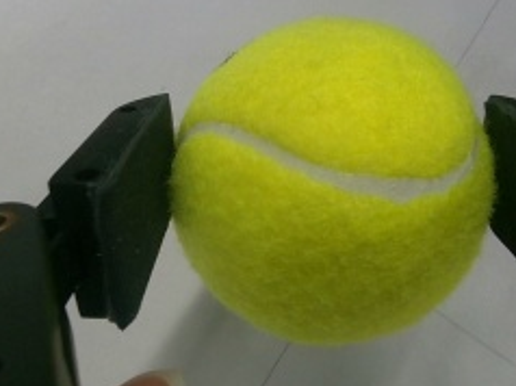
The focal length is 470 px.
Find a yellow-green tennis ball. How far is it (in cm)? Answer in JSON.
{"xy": [332, 183], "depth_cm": 6.5}
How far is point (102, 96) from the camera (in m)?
0.182
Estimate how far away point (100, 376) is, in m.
0.137
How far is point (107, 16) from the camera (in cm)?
20.1
